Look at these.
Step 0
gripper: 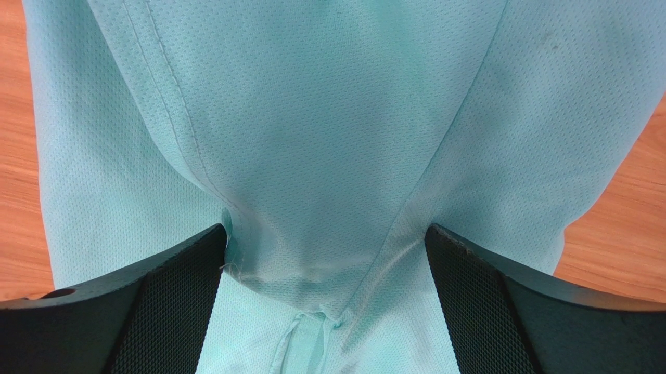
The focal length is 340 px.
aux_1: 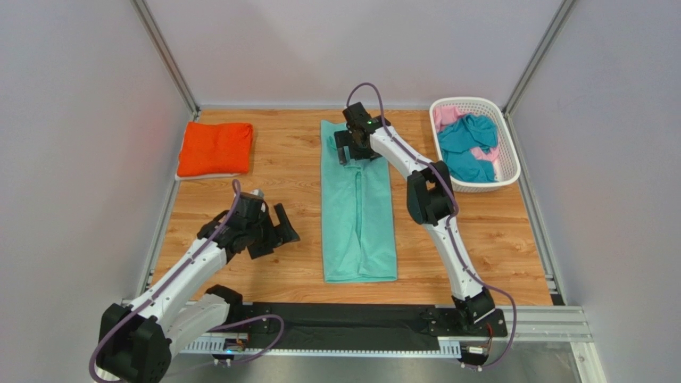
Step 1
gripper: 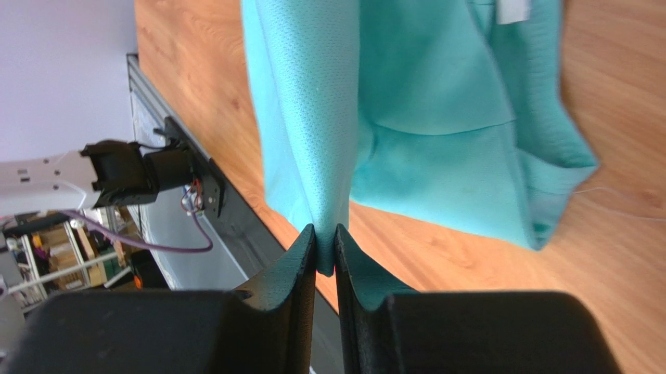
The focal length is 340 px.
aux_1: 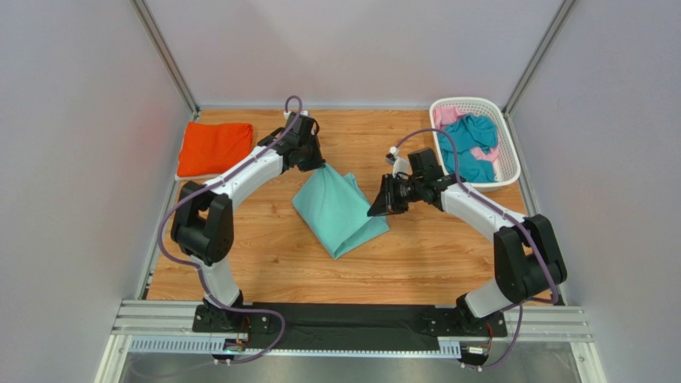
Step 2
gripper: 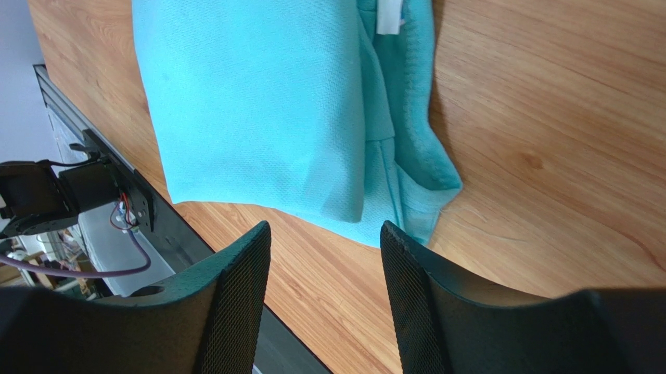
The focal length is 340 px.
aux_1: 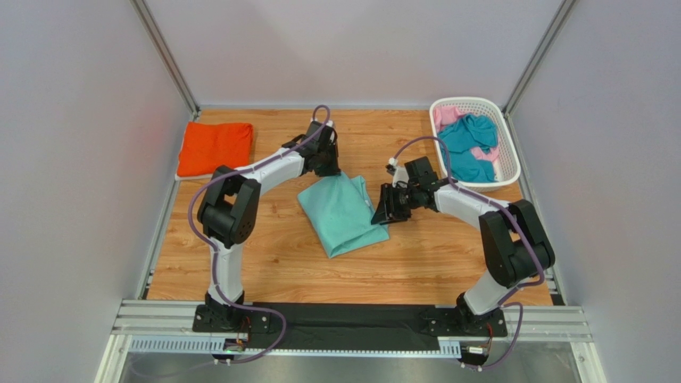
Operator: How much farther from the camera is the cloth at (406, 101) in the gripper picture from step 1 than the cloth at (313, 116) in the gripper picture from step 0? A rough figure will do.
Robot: 85 mm.
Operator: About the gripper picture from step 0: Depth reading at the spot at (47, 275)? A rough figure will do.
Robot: 171 mm.
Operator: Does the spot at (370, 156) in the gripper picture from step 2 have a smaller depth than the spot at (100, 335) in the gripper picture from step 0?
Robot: No.
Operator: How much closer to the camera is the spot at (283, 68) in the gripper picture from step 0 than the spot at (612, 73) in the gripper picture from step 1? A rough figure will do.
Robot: 25 mm.
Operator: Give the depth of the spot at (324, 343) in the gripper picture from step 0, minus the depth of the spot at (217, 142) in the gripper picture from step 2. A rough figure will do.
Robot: -33 mm.
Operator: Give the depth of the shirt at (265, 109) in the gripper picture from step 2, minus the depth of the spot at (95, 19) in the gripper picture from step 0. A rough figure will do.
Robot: 57 mm.
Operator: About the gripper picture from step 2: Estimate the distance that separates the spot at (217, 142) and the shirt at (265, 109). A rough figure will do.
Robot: 46 mm.
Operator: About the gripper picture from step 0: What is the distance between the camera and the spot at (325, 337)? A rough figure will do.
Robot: 166 mm.
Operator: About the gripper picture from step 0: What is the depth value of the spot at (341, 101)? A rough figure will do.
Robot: 126 mm.
